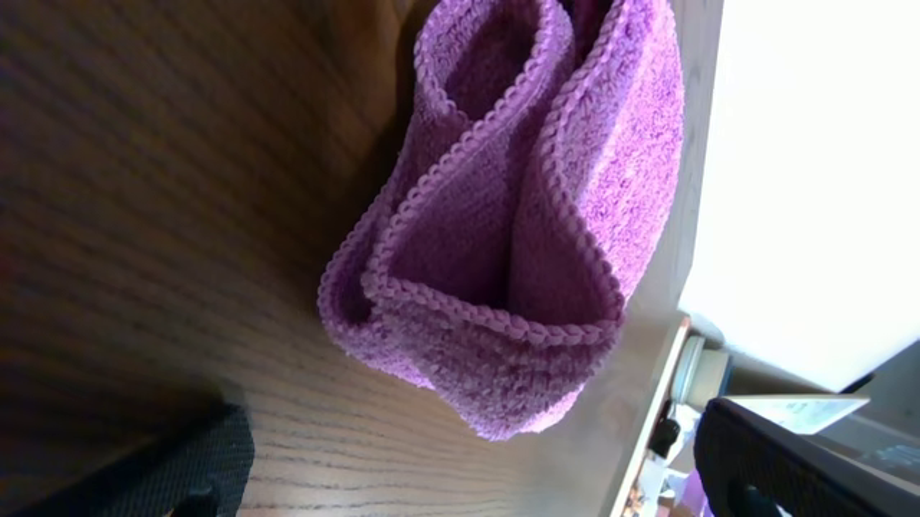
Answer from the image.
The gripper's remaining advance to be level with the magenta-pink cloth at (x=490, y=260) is 1.7cm.
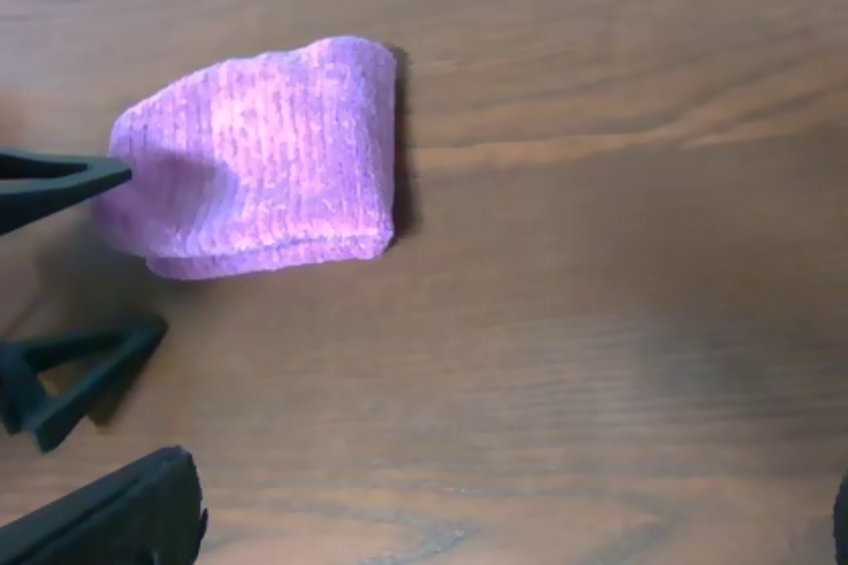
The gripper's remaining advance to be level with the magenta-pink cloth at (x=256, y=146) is 26.8cm.
